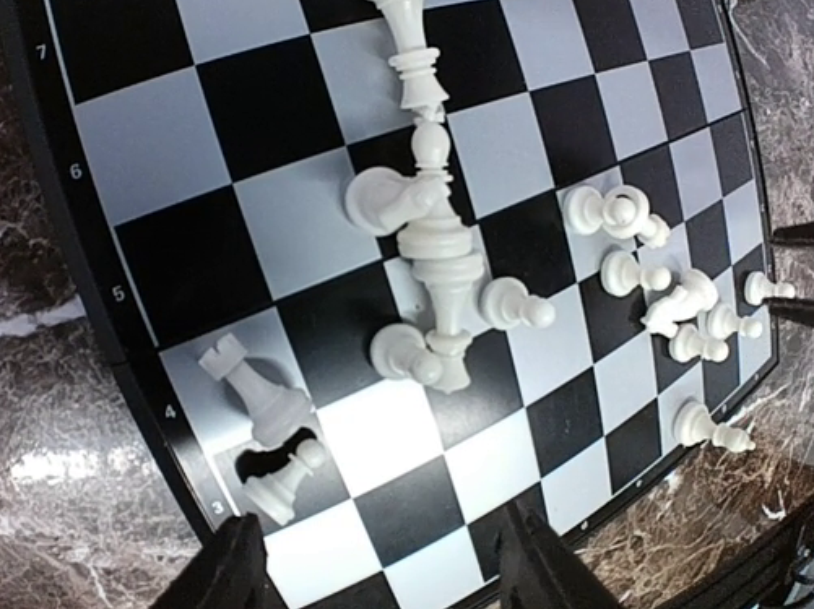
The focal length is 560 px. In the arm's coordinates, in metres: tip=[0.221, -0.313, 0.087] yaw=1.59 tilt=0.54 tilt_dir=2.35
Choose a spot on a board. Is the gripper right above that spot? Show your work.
Board: at (208, 88)
Where the gripper would land: (302, 438)
Offset right in the image ≈ -0.020 m
Offset up in the image ≈ 0.091 m
Image right, in the arm's axes = (cos(yaw), sin(yaw)) = (cos(1.59), sin(1.59)) = (-0.019, 1.000)
Image up, in the arm's axes = (-sin(yaw), cos(yaw)) = (-1.000, -0.019)
Move = offset right × image right + offset up × image up = -0.020 × (-0.019, 1.000) + 0.091 × (-1.000, -0.019) = (-0.091, -0.022) m
New position = tip + move = (0.221, -0.313) + (-0.091, -0.022) = (0.130, -0.335) m
Length of the move = √((-0.091)² + (-0.022)²) = 0.094 m
Lined up (within 0.02 m)? 0.094 ≥ 0.02, so no
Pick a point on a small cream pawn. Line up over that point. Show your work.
Small cream pawn: at (761, 283)
Where the gripper would land: (302, 438)
Offset right in the image ≈ 0.215 m
Offset up in the image ≈ 0.025 m
Image right, in the arm's axes = (cos(yaw), sin(yaw)) = (cos(1.59), sin(1.59)) = (-0.019, 1.000)
Image up, in the arm's axes = (-sin(yaw), cos(yaw)) = (-1.000, -0.019)
Move = offset right × image right + offset up × image up = 0.215 × (-0.019, 1.000) + 0.025 × (-1.000, -0.019) = (-0.029, 0.215) m
New position = tip + move = (0.221, -0.313) + (-0.029, 0.215) = (0.192, -0.098) m
Length of the move = √((-0.029)² + 0.215²) = 0.217 m
Lined up already (within 0.02 m)? 0.217 ≥ 0.02, so no
